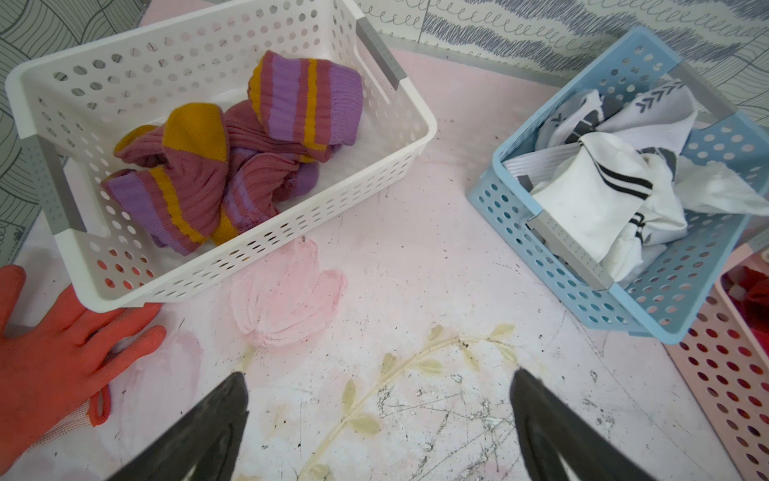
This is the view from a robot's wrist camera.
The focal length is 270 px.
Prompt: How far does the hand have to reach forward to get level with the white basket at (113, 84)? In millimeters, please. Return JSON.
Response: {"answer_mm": 223}

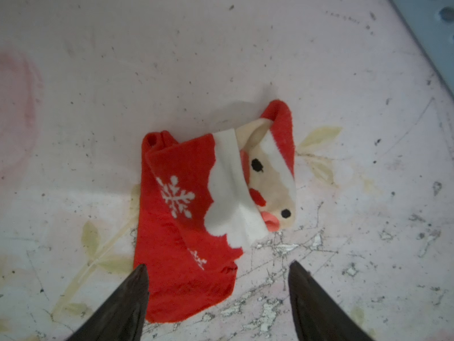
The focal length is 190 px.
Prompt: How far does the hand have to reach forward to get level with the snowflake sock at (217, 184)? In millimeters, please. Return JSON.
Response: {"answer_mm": 30}

